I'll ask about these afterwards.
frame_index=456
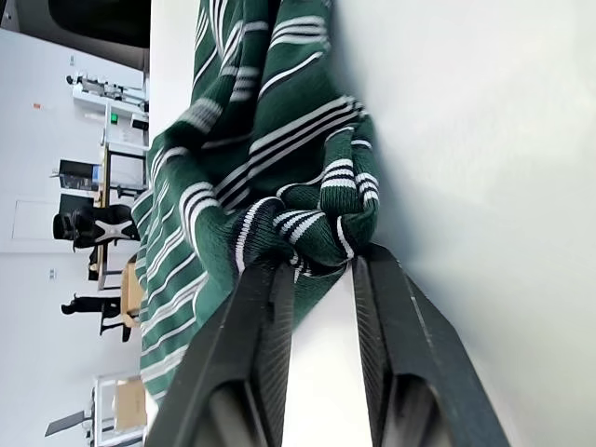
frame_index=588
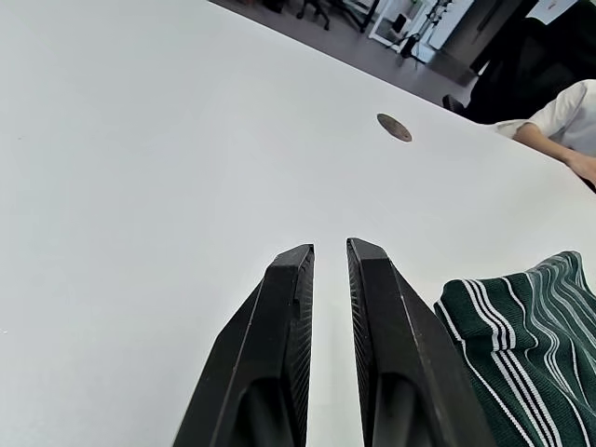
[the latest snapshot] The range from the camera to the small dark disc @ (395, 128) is 40.1 cm.
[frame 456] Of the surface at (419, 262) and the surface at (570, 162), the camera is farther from the surface at (419, 262).
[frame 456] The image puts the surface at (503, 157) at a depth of 6.9 cm.
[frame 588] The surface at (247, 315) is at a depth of 6.4 cm.
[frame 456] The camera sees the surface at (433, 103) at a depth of 8.4 cm.
